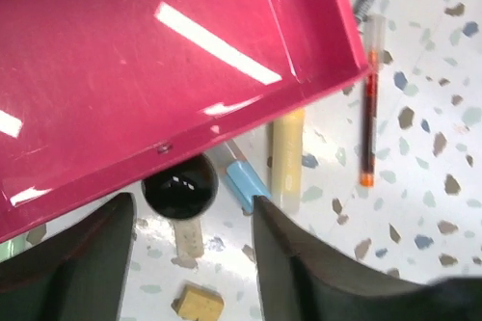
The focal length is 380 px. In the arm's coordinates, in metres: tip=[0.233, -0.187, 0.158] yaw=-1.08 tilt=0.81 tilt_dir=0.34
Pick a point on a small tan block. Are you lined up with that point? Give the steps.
Small tan block: at (200, 305)
Going straight down, the gripper lands at: (183, 190)
Gap right in the image: about 0.023 m
Gap up in the image: about -0.108 m
Image right, in the arm's axes = (cos(yaw), sin(yaw)) = (cos(-1.08), sin(-1.08)) = (0.471, -0.882)
Image up, in the arm's axes = (-sin(yaw), cos(yaw)) = (0.882, 0.471)
Move = gap right * image right + gap up * image up = 0.023 * (0.471, -0.882) + (-0.108) * (0.882, 0.471) = (-0.084, -0.071) m
New position = tip + move = (0.233, -0.187) + (-0.084, -0.071) = (0.149, -0.258) m
Length of the move = sqrt((-0.084)^2 + (-0.071)^2) = 0.110 m
Lined up (within 0.02 m)? 0.110 >= 0.02, so no
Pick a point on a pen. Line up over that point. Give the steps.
Pen: at (374, 29)
Going straight down, the gripper lands at: (183, 190)
Gap right in the image: about 0.167 m
Gap up in the image: about 0.114 m
Image right, in the arm's axes = (cos(yaw), sin(yaw)) = (cos(-1.08), sin(-1.08)) = (0.471, -0.882)
Image up, in the arm's axes = (-sin(yaw), cos(yaw)) = (0.882, 0.471)
Move = gap right * image right + gap up * image up = 0.167 * (0.471, -0.882) + 0.114 * (0.882, 0.471) = (0.179, -0.094) m
New position = tip + move = (0.233, -0.187) + (0.179, -0.094) = (0.412, -0.281) m
Length of the move = sqrt(0.179^2 + (-0.094)^2) = 0.202 m
Lined up before the move (within 0.02 m)? 0.202 >= 0.02, so no
